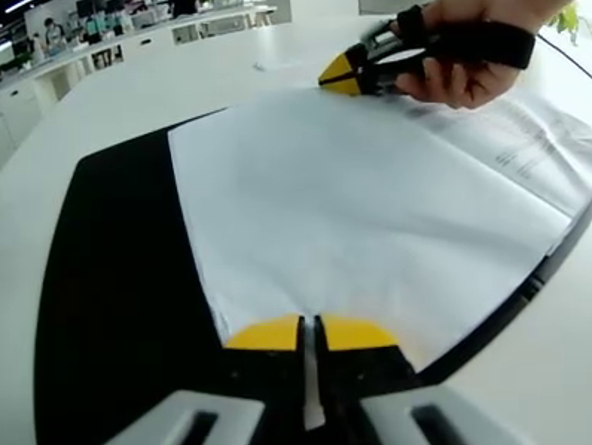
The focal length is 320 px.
**Depth-wise, which is further back, the surface at 214,151 or the surface at 565,246?**
surface at 214,151

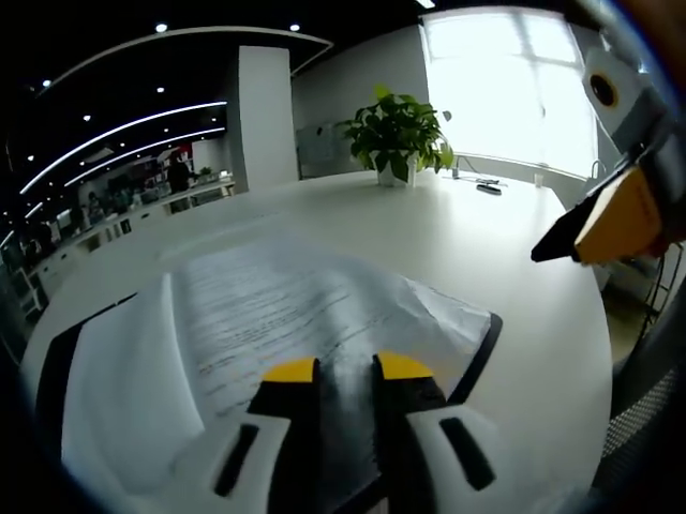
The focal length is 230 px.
**Depth-wise, which is further back, the surface at 292,151 or the surface at 506,306?**
surface at 292,151

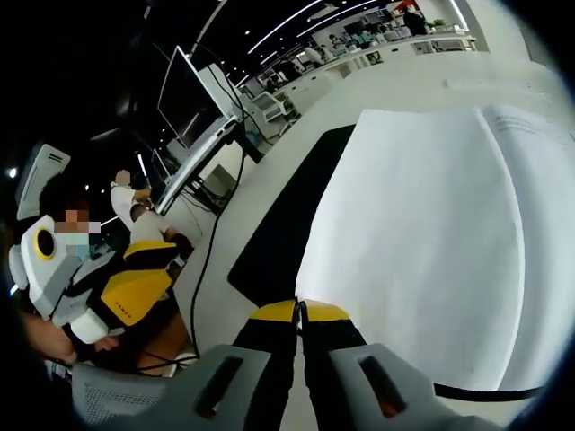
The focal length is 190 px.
**Depth-wise, which is further back, the surface at 243,83 or the surface at 336,80?**
surface at 243,83

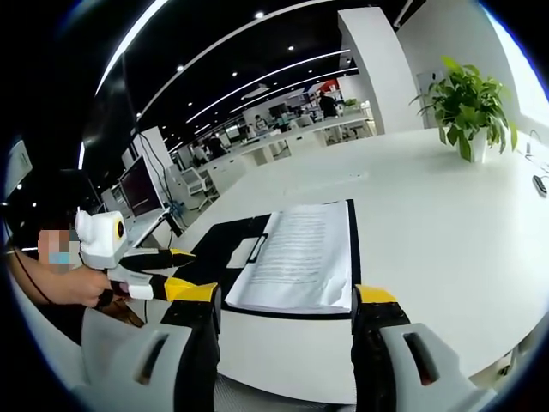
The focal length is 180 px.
**Depth-wise, which is further back, the surface at 295,147 or the surface at 130,168?**
surface at 295,147

